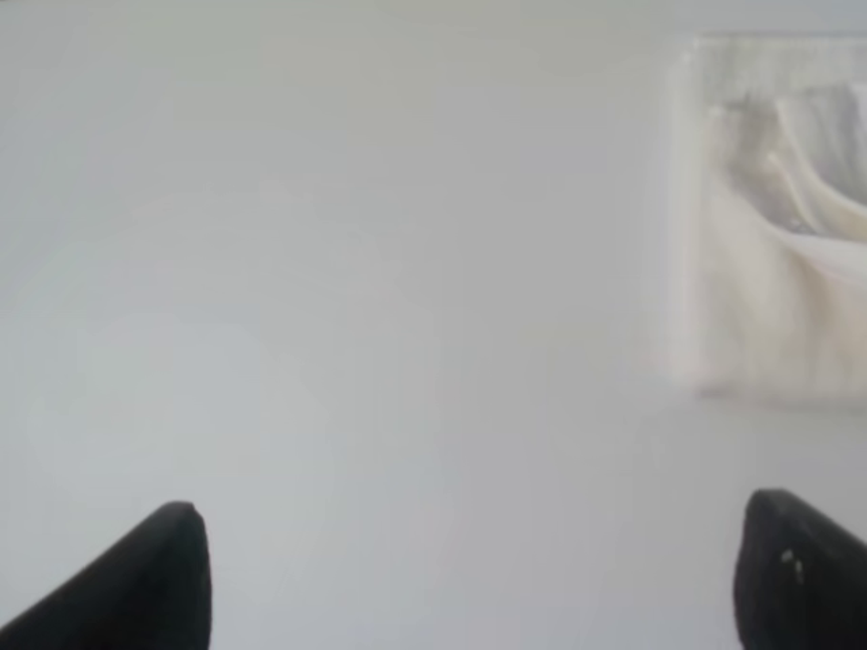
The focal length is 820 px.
- Current distance from fingertips to the towel at x=775, y=230 in cm? Digits only.
= 31.1
